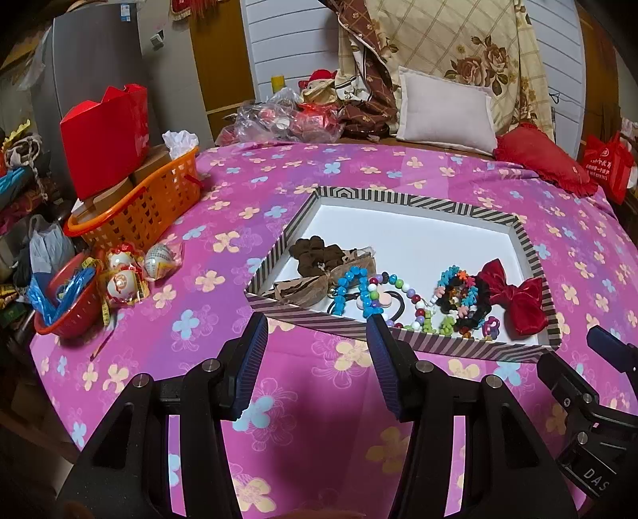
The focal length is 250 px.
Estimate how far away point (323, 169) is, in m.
0.51
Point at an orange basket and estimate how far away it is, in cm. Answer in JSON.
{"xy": [169, 191], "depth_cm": 40.5}
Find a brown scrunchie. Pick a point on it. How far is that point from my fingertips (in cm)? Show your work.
Where the fingertips would meet: pixel (315, 325), depth ≈ 13.1 cm
Brown scrunchie: pixel (318, 258), depth ≈ 27.9 cm
Ahead = object depth - fingertip depth = 27.9 - 13.1 = 14.8 cm
Right of the fingertips ≈ 0.3 cm
Down from the fingertips ≈ -3.8 cm
Straight-line distance = sqrt(ahead^2 + right^2 + down^2) = sqrt(14.8^2 + 0.3^2 + (-3.8)^2) = 15.3 cm
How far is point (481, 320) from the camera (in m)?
0.20
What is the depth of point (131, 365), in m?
0.21
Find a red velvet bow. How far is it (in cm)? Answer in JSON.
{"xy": [521, 302], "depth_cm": 19.1}
